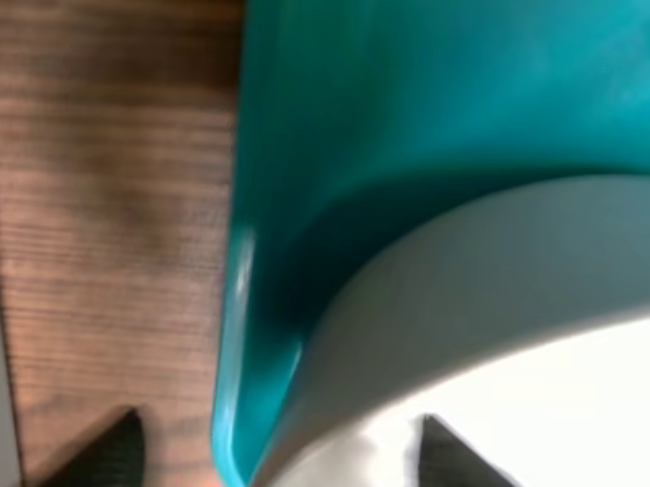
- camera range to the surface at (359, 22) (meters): 0.08
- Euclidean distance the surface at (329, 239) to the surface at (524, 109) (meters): 0.04
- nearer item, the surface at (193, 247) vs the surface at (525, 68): surface at (525, 68)
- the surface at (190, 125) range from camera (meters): 0.09
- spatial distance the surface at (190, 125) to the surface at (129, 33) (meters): 0.02
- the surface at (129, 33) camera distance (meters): 0.08
